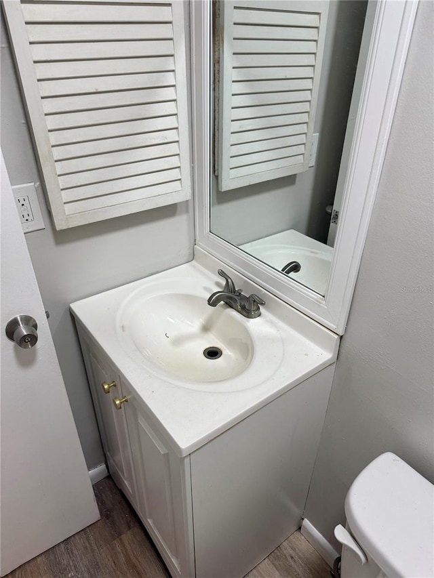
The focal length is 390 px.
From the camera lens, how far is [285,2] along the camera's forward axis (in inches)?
40.6

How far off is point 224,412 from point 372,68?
76 centimetres

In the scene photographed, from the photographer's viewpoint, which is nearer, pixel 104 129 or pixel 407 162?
pixel 407 162

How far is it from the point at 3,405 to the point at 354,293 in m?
0.95

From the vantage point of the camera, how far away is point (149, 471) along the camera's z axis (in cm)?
111

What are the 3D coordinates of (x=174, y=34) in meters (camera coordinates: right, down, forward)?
(-0.12, -0.69, 1.06)

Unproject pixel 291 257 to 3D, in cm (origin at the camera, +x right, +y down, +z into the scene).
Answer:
(22, -9, 115)

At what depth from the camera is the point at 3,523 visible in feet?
3.94

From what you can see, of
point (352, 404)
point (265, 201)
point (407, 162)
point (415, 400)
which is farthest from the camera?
point (265, 201)

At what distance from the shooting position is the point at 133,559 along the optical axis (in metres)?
1.35

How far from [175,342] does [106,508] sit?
77 centimetres

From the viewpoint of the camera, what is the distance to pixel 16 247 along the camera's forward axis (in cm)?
88

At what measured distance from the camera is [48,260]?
1133 millimetres

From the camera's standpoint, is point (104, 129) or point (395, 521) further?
point (104, 129)

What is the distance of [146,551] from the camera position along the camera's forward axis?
138cm

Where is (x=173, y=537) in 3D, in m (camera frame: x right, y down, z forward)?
(-0.12, 0.71, 1.11)

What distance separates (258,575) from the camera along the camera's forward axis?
1.32 meters

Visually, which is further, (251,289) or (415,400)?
(251,289)

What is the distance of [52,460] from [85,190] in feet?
2.74

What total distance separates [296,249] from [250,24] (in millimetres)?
645

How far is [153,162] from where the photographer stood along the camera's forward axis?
3.82 feet

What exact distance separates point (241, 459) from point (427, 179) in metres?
0.76

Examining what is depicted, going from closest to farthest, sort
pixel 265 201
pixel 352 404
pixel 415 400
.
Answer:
pixel 415 400, pixel 352 404, pixel 265 201
